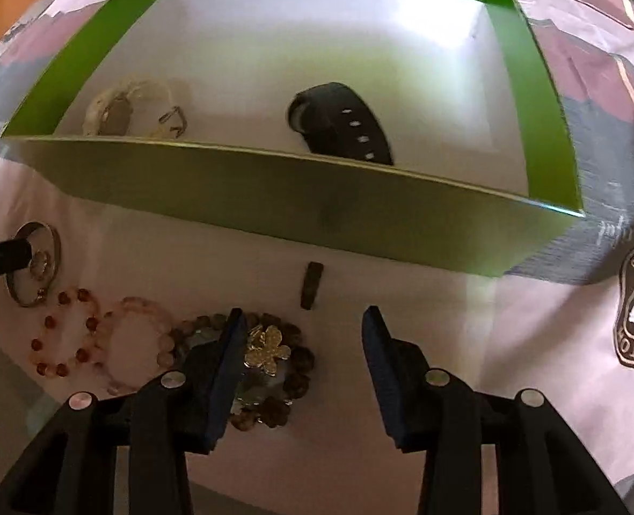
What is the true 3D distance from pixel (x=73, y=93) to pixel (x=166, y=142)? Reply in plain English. They're about 15 centimetres apart.
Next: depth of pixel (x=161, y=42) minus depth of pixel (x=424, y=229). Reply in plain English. Pixel (x=161, y=42) is 11 centimetres farther back.
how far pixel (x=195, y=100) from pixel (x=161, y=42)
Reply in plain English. The distance is about 10 centimetres.
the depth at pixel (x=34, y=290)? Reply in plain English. Roughly 16 centimetres from the viewpoint.
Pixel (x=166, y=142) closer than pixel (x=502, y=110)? yes
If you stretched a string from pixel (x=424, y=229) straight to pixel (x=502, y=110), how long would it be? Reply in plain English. Roughly 11 centimetres.
